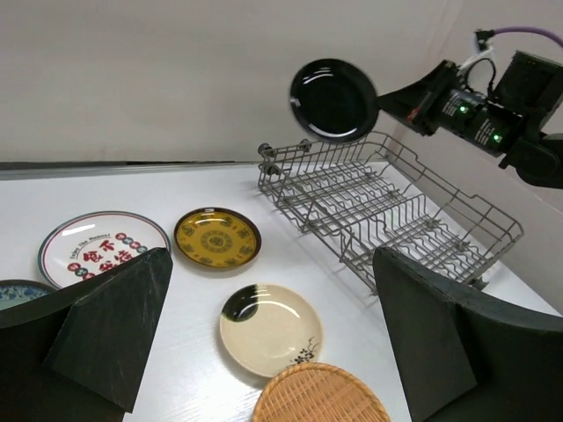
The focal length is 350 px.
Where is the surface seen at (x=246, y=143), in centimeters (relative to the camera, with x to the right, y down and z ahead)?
(-9.0, -17.5, 83.5)

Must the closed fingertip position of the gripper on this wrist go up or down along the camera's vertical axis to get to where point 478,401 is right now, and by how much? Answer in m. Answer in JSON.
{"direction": "down", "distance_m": 0.024}

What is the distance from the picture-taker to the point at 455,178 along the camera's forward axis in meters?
0.922

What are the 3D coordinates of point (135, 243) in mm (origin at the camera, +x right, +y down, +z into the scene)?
(-239, 45, 551)

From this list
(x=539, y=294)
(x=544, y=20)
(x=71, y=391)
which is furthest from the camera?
(x=539, y=294)

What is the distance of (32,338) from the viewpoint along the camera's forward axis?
69 millimetres

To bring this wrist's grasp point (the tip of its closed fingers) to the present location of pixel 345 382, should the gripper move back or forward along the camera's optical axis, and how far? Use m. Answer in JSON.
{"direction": "forward", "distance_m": 0.295}

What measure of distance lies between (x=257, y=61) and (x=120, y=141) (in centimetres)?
32.5

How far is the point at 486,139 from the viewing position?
17.34 inches

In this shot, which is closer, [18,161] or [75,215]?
[75,215]

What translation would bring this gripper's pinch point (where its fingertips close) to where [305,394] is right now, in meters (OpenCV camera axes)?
(0.033, 0.205, 0.275)

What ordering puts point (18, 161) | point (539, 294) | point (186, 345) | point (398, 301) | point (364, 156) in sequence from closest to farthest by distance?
point (398, 301)
point (186, 345)
point (18, 161)
point (539, 294)
point (364, 156)

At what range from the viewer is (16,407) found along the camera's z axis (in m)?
0.068

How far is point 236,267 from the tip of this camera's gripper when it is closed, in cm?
42.4

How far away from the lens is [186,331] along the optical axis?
465 millimetres

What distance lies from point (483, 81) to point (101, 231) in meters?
0.618

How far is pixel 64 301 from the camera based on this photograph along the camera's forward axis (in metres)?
0.087

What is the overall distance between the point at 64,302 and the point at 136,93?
65.5cm

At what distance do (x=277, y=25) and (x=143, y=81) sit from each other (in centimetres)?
28.5

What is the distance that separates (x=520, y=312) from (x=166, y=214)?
61.1 cm

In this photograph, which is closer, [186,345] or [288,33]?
[186,345]

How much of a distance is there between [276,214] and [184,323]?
308 millimetres

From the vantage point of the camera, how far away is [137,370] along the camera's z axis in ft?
0.384

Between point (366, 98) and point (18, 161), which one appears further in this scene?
point (18, 161)

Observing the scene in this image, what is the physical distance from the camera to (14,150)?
61.4cm

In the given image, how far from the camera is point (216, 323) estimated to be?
1.595ft

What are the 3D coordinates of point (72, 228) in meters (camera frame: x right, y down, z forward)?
(-0.330, 0.019, 0.533)
